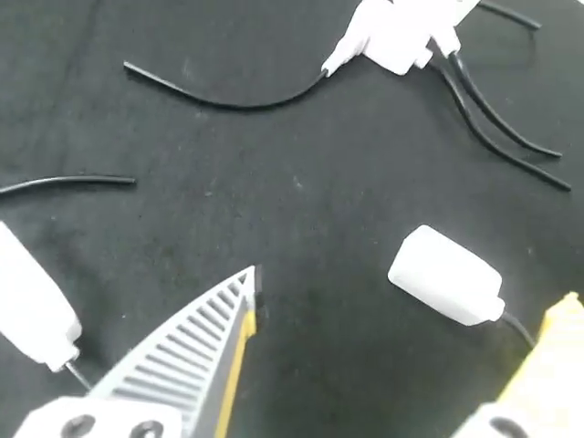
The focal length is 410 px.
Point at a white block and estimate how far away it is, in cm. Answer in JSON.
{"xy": [446, 274], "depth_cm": 19.9}
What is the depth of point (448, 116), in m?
0.28
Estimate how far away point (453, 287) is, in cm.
19.9
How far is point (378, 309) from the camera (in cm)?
20.5
